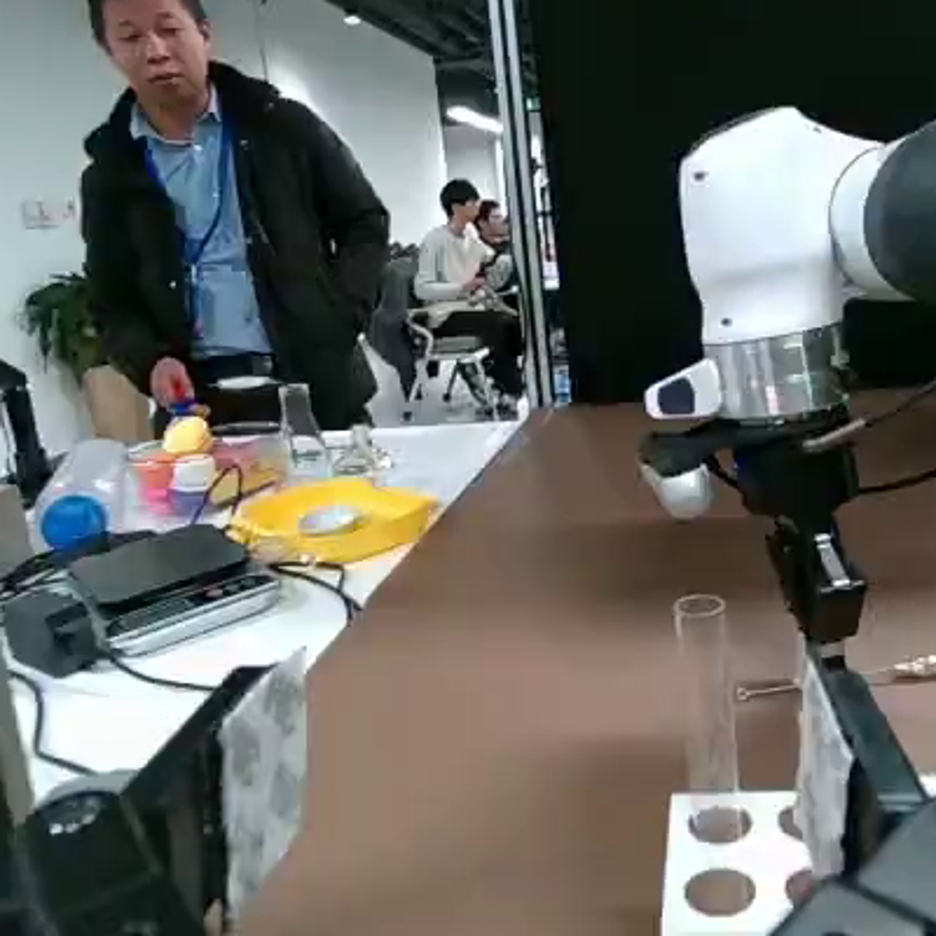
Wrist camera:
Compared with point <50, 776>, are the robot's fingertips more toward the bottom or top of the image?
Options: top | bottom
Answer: top
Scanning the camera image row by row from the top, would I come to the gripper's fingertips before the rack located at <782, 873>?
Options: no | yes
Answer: yes
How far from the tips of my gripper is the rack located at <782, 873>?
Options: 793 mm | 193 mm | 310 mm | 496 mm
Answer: 193 mm
